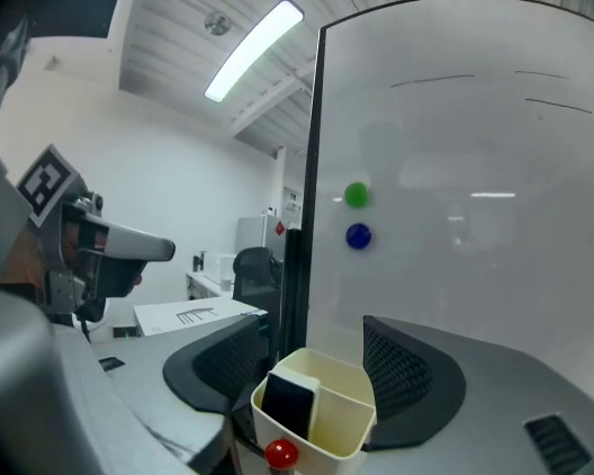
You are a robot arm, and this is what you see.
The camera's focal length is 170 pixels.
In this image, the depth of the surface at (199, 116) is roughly seven feet.
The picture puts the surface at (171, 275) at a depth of six feet.
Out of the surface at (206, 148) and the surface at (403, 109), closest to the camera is the surface at (403, 109).
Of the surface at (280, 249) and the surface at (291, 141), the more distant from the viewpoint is the surface at (291, 141).
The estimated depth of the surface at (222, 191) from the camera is eight feet.
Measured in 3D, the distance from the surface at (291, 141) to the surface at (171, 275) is nine feet.
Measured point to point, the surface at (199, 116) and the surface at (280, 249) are eight feet apart.
